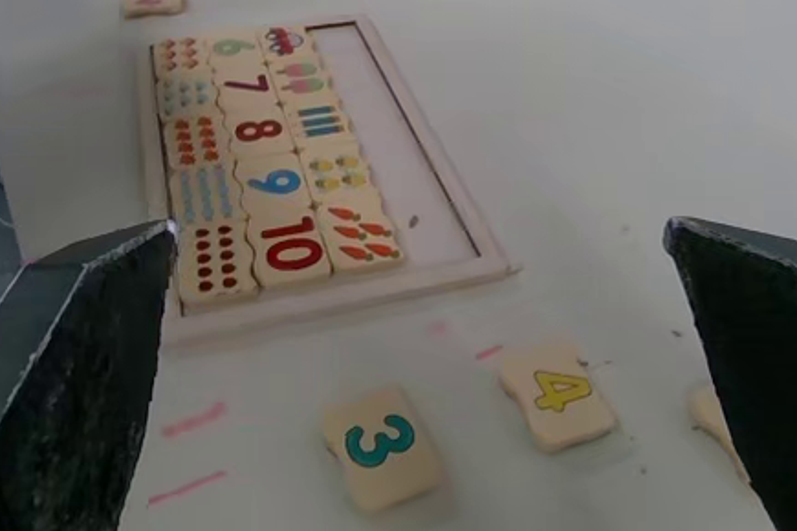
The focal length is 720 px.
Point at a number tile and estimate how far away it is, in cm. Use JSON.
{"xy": [376, 434], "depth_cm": 22.0}
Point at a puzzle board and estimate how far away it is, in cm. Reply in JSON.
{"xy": [356, 119], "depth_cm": 33.5}
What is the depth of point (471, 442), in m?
0.223
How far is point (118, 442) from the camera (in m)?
0.079
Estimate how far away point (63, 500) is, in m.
0.065
